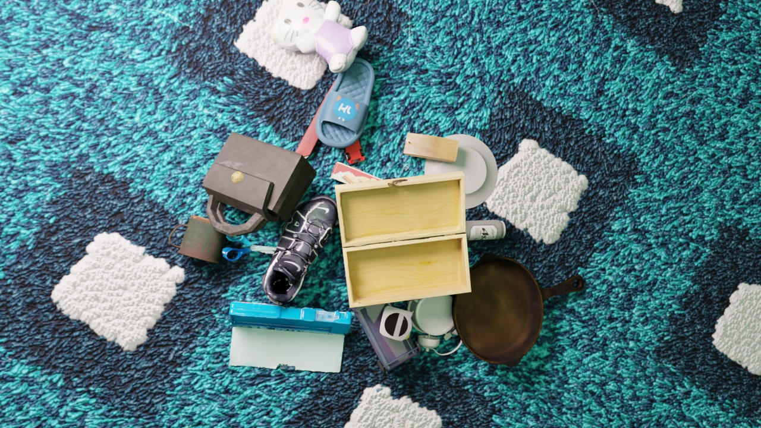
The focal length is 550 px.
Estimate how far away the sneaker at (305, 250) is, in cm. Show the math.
Edges: (327, 195), (269, 299)
Actual span parallel to the image plane ≈ 23.9 cm
Apparent span = √((327 - 269)² + (299 - 195)²) = 119 px
Distance from the camera = focal length · actual span / apparent span = 550 · 23.9 / 119 = 110.5 cm
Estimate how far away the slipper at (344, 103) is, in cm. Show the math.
Edges: (358, 58), (334, 147)
Actual span parallel to the image plane ≈ 19.9 cm
Apparent span = √((358 - 334)² + (147 - 58)²) = 92 px
Distance from the camera = focal length · actual span / apparent span = 550 · 19.9 / 92 = 119.0 cm
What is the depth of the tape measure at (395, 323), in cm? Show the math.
Edges: (380, 319), (411, 328)
Actual span parallel to the image plane ≈ 6.6 cm
Apparent span = √((411 - 380)² + (328 - 319)²) = 32 px
Distance from the camera = focal length · actual span / apparent span = 550 · 6.6 / 32 = 113.4 cm
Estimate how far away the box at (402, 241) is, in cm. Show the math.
Edges: (341, 244), (465, 230)
Actual span parallel to the image plane ≈ 24.6 cm
Apparent span = √((465 - 341)² + (244 - 230)²) = 125 px
Distance from the camera = focal length · actual span / apparent span = 550 · 24.6 / 125 = 108.2 cm
